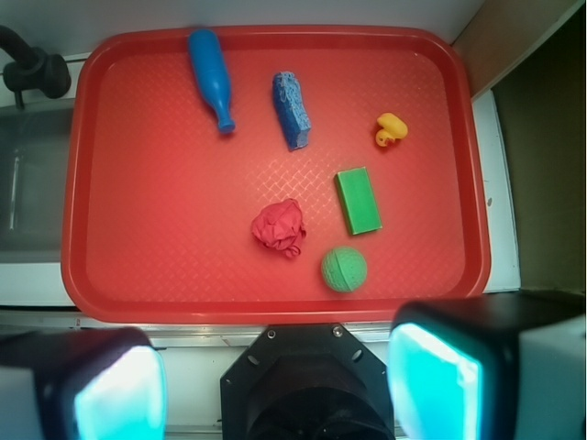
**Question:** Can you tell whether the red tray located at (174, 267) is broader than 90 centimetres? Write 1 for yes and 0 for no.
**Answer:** 0

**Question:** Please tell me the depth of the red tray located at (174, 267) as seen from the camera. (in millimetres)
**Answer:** Maybe 290 millimetres.

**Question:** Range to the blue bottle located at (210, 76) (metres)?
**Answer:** Its depth is about 0.287 metres.

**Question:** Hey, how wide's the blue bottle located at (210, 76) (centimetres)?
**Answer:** Looks like 3.1 centimetres.

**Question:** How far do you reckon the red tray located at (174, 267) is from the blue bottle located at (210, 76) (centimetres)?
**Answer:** Just about 18.7 centimetres.

